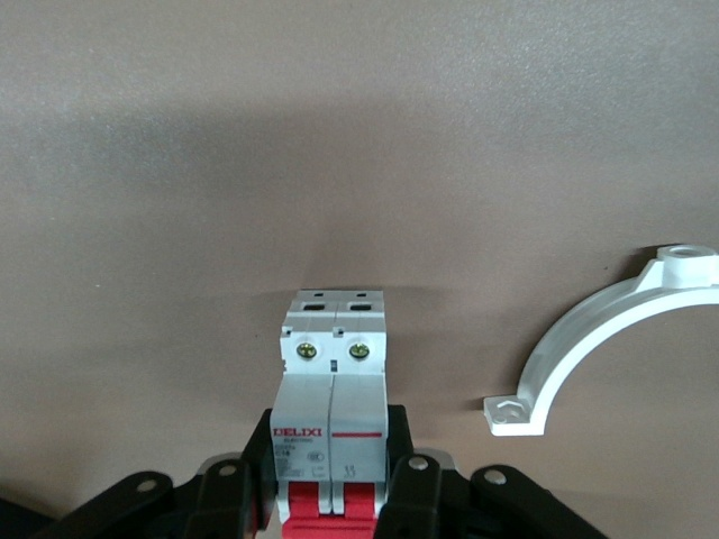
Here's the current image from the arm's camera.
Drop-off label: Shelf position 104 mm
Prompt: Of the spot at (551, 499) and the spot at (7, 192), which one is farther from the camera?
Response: The spot at (7, 192).

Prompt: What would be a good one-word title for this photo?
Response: Grasping

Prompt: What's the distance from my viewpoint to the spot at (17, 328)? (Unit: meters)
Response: 0.199 meters.

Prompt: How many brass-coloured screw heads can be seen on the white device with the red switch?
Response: There are two brass-coloured screw heads.

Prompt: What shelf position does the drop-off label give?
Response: The label gives a shelf position of 104 mm.

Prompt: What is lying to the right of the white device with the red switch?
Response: a white curved piece

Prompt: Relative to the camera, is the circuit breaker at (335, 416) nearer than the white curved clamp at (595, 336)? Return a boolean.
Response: True

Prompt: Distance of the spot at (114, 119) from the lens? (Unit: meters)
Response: 0.165 meters.

